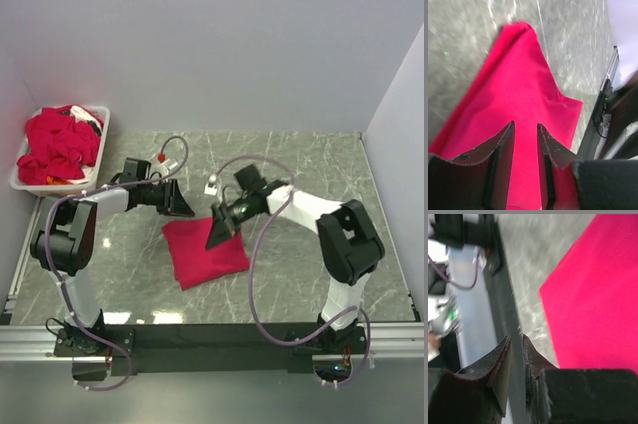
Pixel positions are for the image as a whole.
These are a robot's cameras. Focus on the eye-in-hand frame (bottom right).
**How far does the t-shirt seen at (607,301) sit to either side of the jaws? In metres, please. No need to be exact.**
right 0.09

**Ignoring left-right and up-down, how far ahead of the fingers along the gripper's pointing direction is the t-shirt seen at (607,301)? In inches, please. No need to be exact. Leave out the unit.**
2

